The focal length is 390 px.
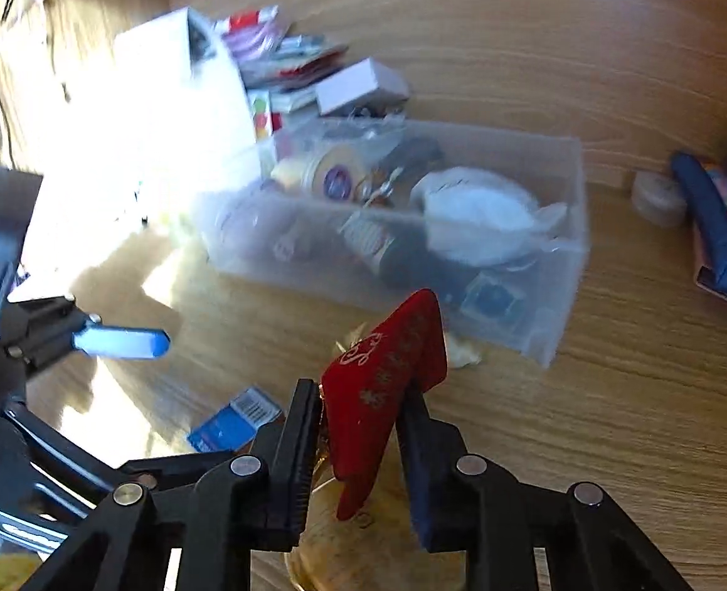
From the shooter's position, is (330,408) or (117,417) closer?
(330,408)

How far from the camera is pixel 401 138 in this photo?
313mm

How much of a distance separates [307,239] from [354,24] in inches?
12.01

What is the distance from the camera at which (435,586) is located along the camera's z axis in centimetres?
9.7

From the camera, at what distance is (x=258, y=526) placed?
0.063m

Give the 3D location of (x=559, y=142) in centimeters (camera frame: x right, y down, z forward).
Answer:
(14.8, -11.5, 25.0)

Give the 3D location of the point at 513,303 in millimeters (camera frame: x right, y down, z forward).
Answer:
(73, 4, 180)

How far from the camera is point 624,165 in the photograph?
322mm

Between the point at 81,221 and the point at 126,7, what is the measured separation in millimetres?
310

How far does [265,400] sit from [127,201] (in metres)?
0.385

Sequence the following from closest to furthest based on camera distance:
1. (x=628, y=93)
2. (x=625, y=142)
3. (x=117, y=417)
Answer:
(x=117, y=417) < (x=628, y=93) < (x=625, y=142)

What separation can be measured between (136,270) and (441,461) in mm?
332

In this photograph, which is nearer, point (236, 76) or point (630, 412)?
point (630, 412)

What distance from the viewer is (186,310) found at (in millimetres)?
262

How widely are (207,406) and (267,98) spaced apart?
0.966 feet

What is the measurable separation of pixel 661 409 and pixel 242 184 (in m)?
0.333

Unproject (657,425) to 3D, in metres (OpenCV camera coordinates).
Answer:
(0.153, 0.067, 0.150)

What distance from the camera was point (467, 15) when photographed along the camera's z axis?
0.996 feet

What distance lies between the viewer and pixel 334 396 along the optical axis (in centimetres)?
10.1

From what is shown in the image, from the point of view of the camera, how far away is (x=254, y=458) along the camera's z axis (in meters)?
0.077

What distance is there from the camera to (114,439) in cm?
17.8

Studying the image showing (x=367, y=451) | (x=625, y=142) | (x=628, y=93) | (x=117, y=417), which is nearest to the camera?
(x=367, y=451)

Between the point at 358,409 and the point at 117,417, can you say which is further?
the point at 117,417
